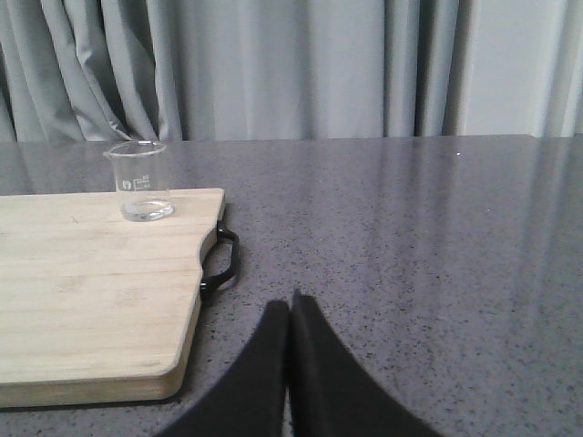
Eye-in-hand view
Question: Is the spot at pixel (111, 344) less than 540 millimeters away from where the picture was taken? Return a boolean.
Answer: true

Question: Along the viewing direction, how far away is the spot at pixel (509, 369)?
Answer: 240 millimeters

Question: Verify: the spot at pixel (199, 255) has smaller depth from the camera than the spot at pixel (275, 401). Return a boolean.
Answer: false

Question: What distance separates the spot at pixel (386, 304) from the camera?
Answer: 298 millimeters

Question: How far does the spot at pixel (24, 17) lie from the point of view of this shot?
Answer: 693 millimeters

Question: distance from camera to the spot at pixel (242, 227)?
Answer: 423 millimeters

